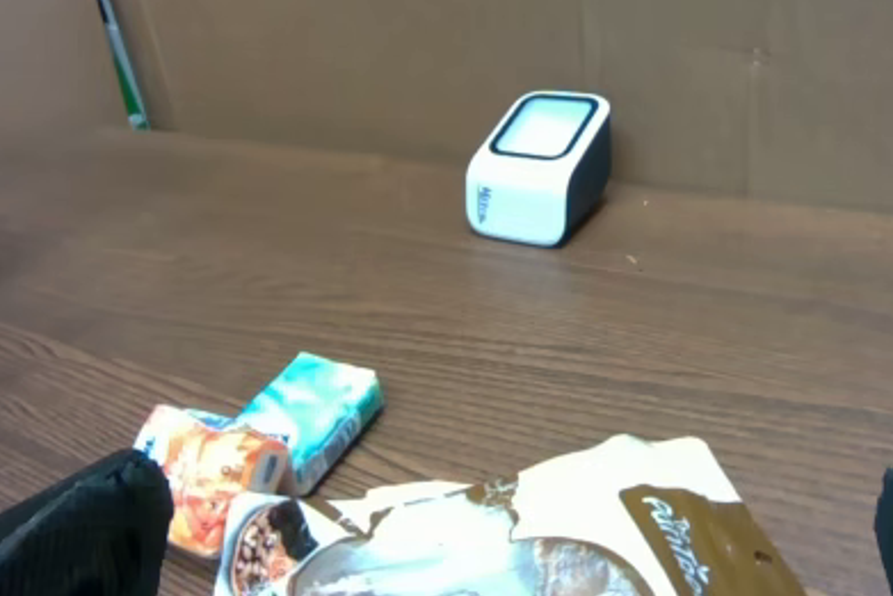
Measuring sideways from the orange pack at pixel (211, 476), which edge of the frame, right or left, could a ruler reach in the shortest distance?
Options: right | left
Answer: left
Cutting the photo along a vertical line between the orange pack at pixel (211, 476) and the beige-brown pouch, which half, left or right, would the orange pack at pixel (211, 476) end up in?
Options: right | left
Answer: left
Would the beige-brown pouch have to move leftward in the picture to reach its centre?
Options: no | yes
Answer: yes
